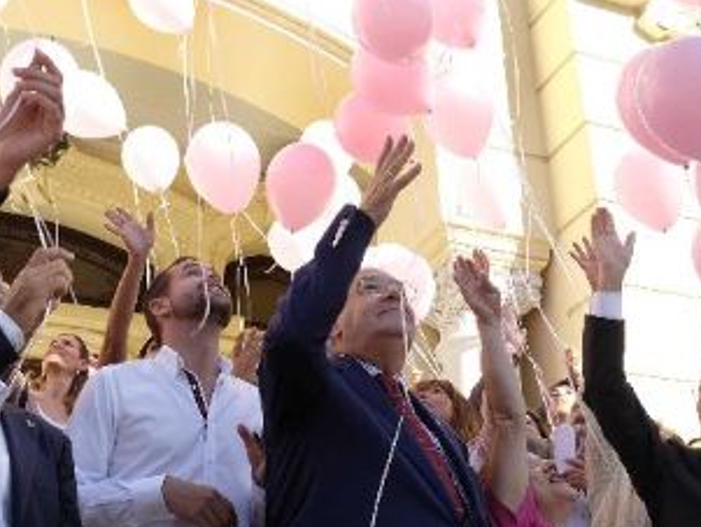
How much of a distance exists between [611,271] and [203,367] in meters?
1.22

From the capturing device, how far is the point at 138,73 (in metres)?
8.59

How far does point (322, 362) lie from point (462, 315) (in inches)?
172

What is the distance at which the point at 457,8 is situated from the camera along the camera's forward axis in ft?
17.7

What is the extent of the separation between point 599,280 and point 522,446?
0.58 metres

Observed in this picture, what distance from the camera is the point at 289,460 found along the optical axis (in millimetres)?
2598

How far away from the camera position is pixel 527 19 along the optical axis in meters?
8.43

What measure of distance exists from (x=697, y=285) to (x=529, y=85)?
192 cm

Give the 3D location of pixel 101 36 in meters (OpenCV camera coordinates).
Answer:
(-1.74, -1.59, 7.71)

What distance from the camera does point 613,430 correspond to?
3.34 m

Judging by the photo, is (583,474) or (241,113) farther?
(241,113)

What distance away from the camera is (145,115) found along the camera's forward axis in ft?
29.6

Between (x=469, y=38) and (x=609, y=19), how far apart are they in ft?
9.99

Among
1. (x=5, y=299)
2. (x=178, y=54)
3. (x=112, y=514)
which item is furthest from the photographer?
(x=178, y=54)

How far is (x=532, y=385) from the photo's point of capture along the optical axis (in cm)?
733

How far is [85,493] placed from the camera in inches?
116

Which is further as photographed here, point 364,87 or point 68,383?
point 364,87

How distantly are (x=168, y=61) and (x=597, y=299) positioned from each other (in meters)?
5.19

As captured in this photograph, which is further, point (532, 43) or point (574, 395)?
point (532, 43)

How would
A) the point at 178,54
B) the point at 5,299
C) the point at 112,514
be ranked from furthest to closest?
the point at 178,54 > the point at 112,514 > the point at 5,299

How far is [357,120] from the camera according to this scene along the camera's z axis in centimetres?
516

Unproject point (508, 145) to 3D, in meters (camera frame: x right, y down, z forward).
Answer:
(1.09, -0.82, 7.75)

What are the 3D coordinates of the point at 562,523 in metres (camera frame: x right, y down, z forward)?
(0.69, 0.84, 3.75)
